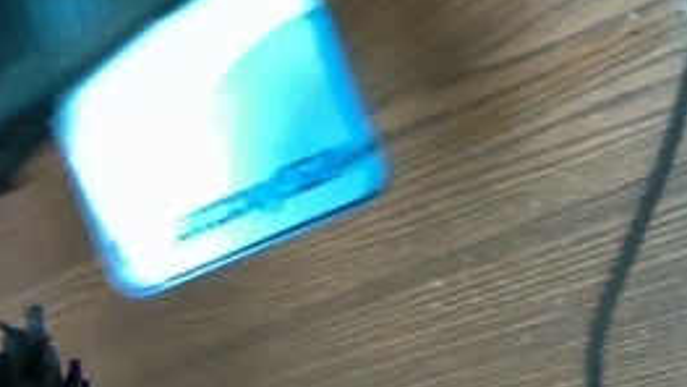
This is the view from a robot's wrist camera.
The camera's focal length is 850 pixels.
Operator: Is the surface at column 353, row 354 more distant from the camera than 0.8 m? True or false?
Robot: false
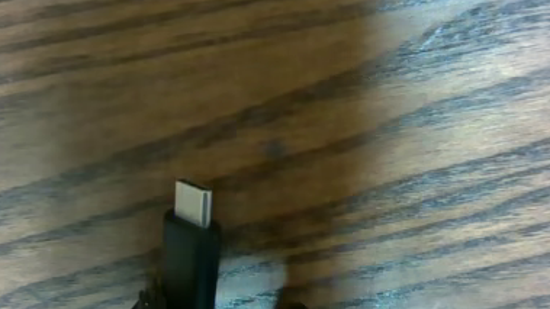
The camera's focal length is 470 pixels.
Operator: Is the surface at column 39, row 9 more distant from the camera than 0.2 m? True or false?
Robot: false
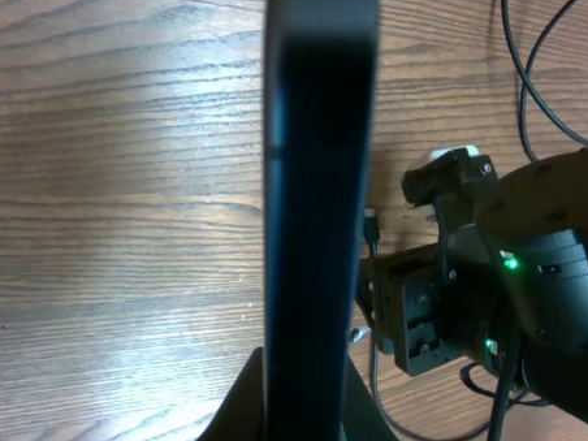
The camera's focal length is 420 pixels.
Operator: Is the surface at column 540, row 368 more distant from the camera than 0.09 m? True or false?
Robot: true
